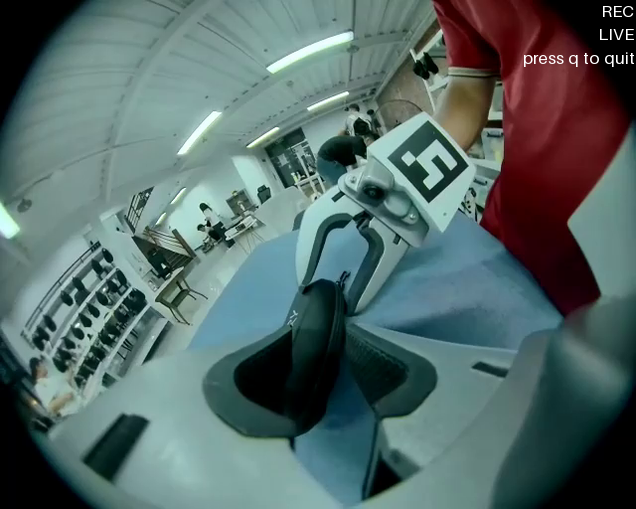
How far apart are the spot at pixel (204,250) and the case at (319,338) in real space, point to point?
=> 596 cm.
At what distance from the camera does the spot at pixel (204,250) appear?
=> 452 cm.
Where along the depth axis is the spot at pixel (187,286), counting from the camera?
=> 197 cm.
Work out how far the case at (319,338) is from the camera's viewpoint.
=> 11 cm.
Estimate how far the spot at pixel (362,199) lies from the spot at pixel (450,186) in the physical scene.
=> 8 cm.
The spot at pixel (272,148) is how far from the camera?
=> 495 cm.
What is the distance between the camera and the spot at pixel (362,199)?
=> 14 cm.
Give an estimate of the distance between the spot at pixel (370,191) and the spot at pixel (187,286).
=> 296 cm.
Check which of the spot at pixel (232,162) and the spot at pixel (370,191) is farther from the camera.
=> The spot at pixel (232,162).
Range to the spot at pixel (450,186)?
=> 9 cm.
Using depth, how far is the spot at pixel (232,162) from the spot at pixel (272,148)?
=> 189 cm.
